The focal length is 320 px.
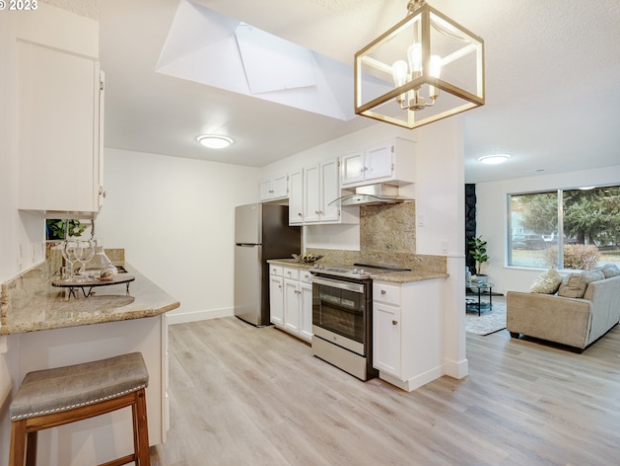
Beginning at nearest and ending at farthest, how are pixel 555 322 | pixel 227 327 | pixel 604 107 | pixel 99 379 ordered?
pixel 99 379, pixel 604 107, pixel 555 322, pixel 227 327

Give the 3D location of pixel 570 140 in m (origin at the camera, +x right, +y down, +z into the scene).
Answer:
(3.15, -1.12, 3.90)

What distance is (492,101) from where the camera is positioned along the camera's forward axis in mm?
2767

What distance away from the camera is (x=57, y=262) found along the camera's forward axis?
3099mm

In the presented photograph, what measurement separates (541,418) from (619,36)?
244 cm

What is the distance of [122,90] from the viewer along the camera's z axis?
8.43 ft

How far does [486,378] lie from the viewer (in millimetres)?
2857

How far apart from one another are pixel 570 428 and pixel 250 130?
145 inches

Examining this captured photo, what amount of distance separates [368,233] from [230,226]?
2388 mm

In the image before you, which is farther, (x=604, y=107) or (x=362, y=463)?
(x=604, y=107)

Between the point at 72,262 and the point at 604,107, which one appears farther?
the point at 604,107

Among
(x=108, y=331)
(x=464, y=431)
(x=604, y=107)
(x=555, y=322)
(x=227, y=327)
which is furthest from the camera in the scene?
(x=227, y=327)

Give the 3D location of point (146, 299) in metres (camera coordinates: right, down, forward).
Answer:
(-0.89, 0.36, 1.74)

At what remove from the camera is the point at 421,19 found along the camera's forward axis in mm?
1241

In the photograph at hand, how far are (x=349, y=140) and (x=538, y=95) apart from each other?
5.96 feet

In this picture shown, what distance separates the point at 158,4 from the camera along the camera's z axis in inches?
65.3

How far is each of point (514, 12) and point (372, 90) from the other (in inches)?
44.3

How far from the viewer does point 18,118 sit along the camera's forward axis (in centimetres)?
151

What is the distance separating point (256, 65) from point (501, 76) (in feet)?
6.12

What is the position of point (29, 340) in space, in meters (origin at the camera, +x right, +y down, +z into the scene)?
(-1.29, 0.49, 1.47)

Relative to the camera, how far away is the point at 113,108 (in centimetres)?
292

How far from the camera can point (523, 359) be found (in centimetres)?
330

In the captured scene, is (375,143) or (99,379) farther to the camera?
(375,143)
